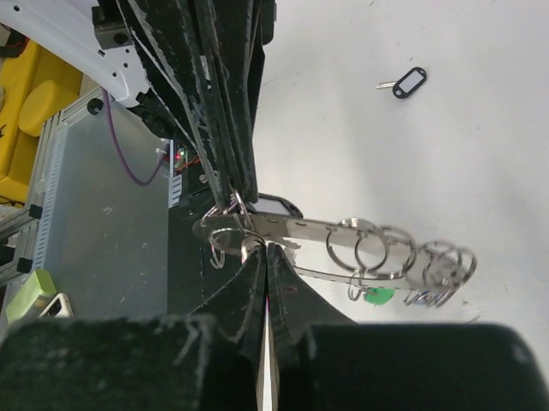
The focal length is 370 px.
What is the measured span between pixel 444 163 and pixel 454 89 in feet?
0.314

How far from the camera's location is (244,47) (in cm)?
12.0

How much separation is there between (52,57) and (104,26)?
9.718ft

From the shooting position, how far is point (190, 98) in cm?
12.3

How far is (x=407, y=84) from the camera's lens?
17.74 inches

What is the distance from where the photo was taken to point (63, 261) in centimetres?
69.1

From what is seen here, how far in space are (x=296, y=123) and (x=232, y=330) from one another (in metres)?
0.482

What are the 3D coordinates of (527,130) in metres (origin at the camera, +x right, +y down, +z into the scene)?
(0.254, -0.075, 0.372)

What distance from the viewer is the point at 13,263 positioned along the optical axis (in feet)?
2.427

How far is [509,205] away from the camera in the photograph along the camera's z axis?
1.159ft

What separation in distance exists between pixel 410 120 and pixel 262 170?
0.204 meters

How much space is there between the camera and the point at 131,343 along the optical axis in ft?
0.103

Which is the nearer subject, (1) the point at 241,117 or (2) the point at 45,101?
(1) the point at 241,117

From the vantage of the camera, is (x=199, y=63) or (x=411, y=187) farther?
(x=411, y=187)

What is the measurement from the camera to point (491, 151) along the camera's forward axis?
1.247 feet

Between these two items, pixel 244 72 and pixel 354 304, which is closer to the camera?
pixel 244 72

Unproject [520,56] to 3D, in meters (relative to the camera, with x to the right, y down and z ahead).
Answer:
(0.268, -0.162, 0.404)
